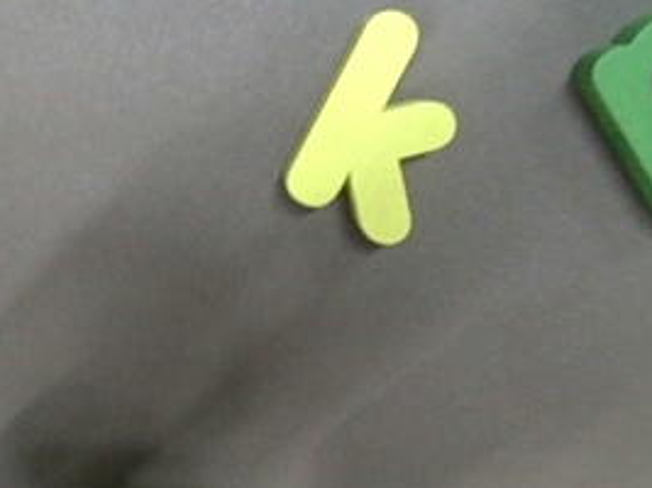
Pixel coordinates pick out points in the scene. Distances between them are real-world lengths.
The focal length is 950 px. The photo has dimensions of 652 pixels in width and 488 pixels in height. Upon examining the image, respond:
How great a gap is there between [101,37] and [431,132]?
0.056 m

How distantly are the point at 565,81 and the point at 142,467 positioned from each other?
0.099 metres

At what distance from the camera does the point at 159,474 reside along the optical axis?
16.9 centimetres

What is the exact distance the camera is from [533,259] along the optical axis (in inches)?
6.72

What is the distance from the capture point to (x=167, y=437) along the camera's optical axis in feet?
0.550

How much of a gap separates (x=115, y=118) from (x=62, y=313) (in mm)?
35

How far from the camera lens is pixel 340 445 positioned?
0.172m

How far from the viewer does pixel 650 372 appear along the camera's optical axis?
0.178 metres

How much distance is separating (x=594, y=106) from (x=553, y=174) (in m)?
0.013

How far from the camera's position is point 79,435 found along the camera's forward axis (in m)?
0.165

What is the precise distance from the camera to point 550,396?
0.176 m

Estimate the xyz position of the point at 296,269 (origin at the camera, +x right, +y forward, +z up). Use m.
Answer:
(-0.005, 0.165, -0.004)

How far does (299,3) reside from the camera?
156 mm

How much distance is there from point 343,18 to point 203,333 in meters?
0.058

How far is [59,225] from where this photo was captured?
157 mm

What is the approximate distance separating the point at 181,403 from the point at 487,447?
0.181ft

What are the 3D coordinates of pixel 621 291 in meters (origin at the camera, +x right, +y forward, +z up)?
(0.050, 0.174, -0.008)

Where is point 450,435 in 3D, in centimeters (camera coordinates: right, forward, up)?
(2.1, 17.5, -3.4)
